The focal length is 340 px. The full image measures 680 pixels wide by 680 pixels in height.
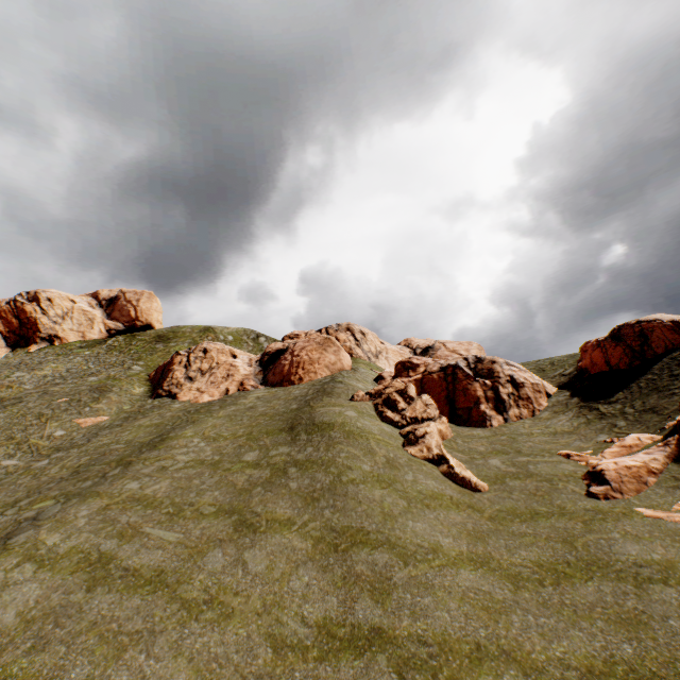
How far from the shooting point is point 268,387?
109 feet

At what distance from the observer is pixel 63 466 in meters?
20.1

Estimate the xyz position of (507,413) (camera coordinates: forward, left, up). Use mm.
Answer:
(24938, -12274, -5416)

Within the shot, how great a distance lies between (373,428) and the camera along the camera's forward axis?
63.4ft

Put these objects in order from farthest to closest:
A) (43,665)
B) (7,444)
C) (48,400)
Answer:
(48,400)
(7,444)
(43,665)

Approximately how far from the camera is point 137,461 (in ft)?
60.3

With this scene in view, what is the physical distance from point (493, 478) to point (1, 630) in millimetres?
17733

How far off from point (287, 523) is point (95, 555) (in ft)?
20.9

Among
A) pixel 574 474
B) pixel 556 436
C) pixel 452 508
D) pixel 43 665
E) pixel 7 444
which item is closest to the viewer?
pixel 43 665

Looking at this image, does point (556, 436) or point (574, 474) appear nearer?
point (574, 474)

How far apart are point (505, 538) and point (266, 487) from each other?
9403mm

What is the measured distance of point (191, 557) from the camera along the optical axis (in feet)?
36.6

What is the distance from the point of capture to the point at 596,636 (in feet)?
25.9

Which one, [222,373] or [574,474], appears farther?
[222,373]

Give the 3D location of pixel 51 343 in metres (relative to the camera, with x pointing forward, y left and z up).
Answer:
(56.81, 48.20, -0.62)

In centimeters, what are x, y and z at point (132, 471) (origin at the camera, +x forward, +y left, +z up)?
(1728, 1056, -667)

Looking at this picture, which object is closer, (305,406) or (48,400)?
(305,406)

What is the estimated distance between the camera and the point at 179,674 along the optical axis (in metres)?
7.70

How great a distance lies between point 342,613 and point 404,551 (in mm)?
2806

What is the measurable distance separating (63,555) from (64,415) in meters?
23.7

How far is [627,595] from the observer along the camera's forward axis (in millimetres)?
8797

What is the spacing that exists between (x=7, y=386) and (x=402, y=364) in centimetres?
4437

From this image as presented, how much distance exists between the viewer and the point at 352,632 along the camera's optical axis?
8.61 m
